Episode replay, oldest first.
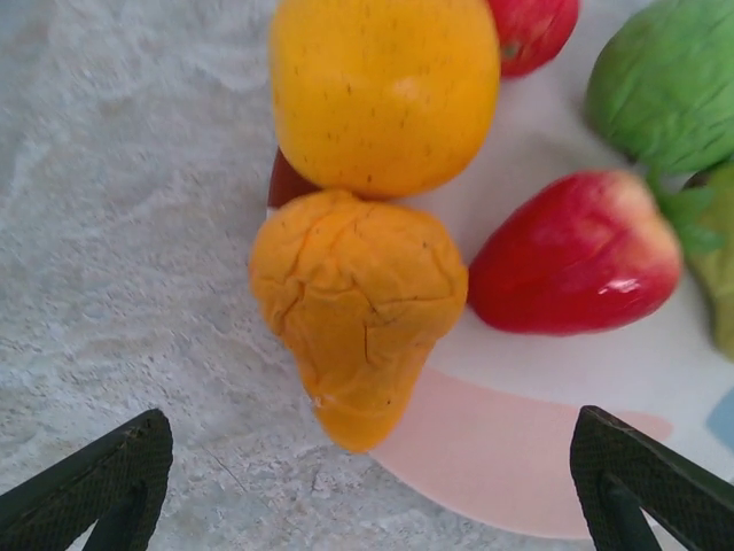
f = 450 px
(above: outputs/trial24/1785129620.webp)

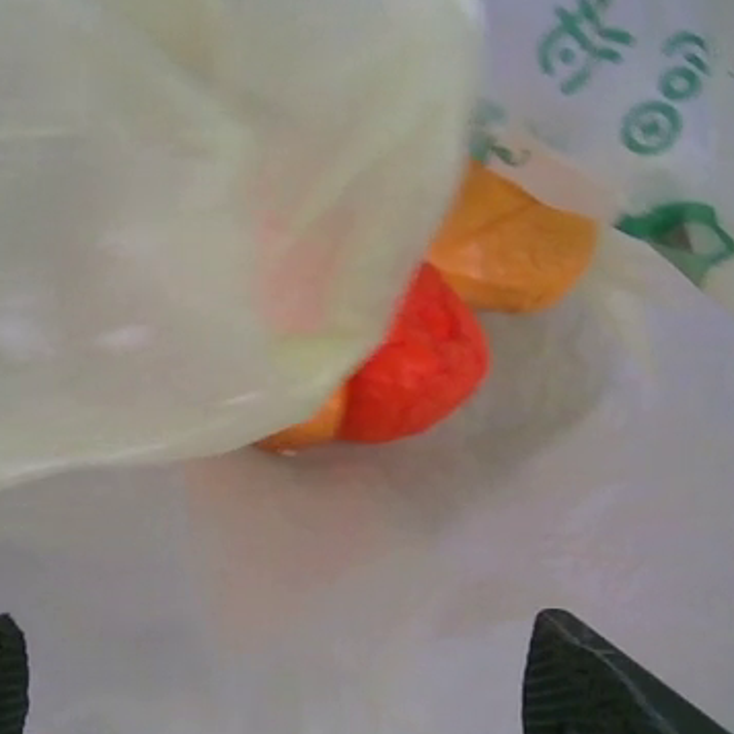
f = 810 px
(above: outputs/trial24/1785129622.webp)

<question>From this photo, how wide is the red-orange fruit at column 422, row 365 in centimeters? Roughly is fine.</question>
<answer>Around 5 centimeters</answer>
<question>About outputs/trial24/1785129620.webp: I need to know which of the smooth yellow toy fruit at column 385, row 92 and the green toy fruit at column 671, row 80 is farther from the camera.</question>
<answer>The green toy fruit</answer>
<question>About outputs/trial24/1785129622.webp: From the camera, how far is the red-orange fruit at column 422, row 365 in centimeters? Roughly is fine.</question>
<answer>Around 25 centimeters</answer>
